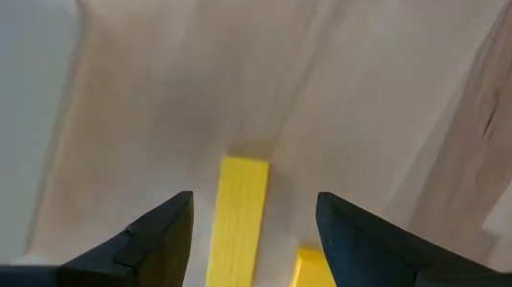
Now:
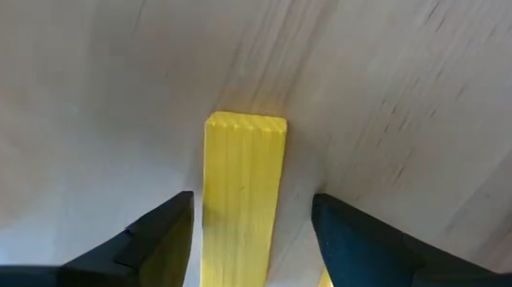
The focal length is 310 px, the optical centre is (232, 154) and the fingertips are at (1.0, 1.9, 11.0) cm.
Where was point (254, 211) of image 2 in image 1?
[247, 224]
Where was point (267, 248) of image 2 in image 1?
[254, 253]
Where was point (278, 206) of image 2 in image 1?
[263, 222]
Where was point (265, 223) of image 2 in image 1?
[254, 233]
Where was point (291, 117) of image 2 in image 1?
[272, 160]
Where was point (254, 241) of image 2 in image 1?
[247, 242]
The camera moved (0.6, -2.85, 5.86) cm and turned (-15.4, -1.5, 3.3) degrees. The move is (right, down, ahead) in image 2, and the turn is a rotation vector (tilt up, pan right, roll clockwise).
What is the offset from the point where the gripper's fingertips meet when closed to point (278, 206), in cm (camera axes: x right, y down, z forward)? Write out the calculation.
Same point in image 1: (263, 222)
Lens distortion: small
Corrected for the turn = (263, 222) rotated by (15.4, 1.5, -3.3) degrees = (272, 136)
Parallax in y = 136 - 206 = -70 px
Pixels from centre = 136 - 154 = -18 px
Depth = (focal length · move down - pixels from centre · move ahead) / parallax = (310 · (-2.85) - (-18) · 5.86) / (-70) = (-883.5 - (-105.48)) / (-70) = -778.02 / (-70) = 11.1 cm
Right of the camera = (x - centre x) · depth / focal length = (278 - 232) · 11.1 / 310 = 1.6 cm
Down from the camera = (y - centre y) · depth / focal length = (206 - 154) · 11.1 / 310 = 1.9 cm
From the fingertips = (right, down, depth) - fingertips = (1.6, 1.9, 11.1) - (1.0, 1.9, 11.0) = (0.6, 0.0, 0.1) cm
Would closing now pinch that exact spot? yes
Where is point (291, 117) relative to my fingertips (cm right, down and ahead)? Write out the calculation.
Same point in image 1: (272, 160)
Lens distortion: small
Corrected for the turn = (272, 160) rotated by (15.4, 1.5, -3.3) degrees = (280, 72)
Parallax in y = 72 - 117 = -45 px
Pixels from centre = 72 - 154 = -82 px
Depth = (focal length · move down - pixels from centre · move ahead) / parallax = (310 · (-2.85) - (-82) · 5.86) / (-45) = (-883.5 - (-480.52)) / (-45) = -402.98 / (-45) = 9.0 cm
Right of the camera = (x - centre x) · depth / focal length = (291 - 232) · 9.0 / 310 = 1.7 cm
Down from the camera = (y - centre y) · depth / focal length = (117 - 154) · 9.0 / 310 = -1.1 cm
From the fingertips = (right, down, depth) - fingertips = (1.7, -1.1, 9.0) - (1.0, 1.9, 11.0) = (0.7, -3.0, -2.0) cm
Would closing now pinch that exact spot? no
